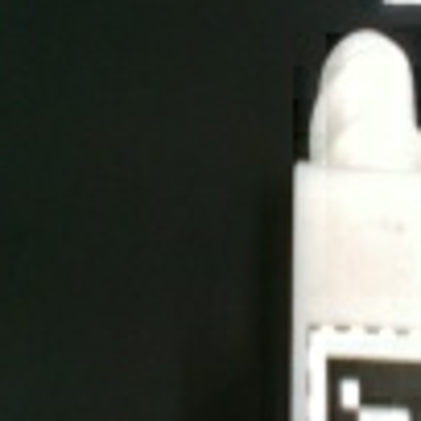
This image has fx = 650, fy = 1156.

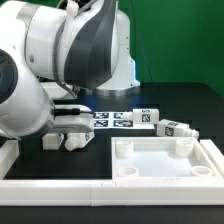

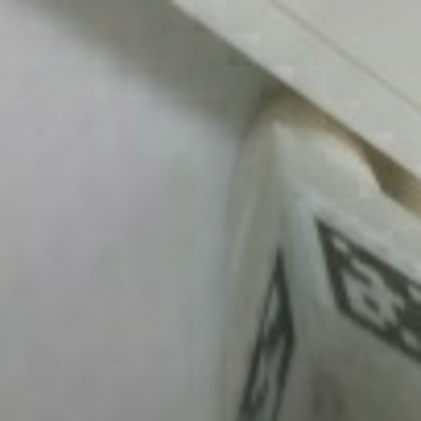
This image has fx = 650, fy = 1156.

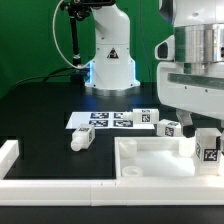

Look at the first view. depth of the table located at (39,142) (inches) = 6
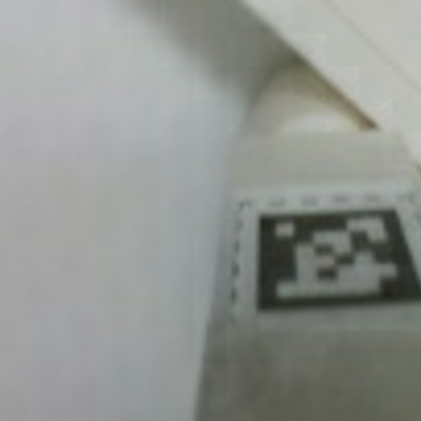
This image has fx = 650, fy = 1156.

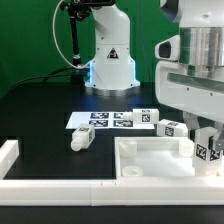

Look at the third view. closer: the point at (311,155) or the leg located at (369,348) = leg located at (369,348)
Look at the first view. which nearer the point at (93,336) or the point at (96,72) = point at (93,336)
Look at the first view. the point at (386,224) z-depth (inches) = 4
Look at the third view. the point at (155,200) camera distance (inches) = 6
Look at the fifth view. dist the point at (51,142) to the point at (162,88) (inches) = 1
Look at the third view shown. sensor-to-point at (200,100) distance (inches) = 6
